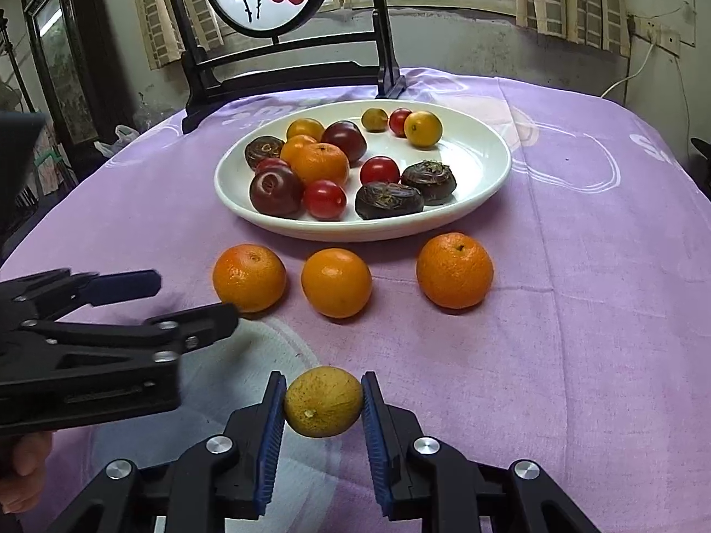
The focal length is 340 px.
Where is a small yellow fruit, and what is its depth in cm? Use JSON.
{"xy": [323, 401], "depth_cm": 10.4}
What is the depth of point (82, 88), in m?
1.022
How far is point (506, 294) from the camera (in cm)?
17.9
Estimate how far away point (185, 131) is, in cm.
50.9
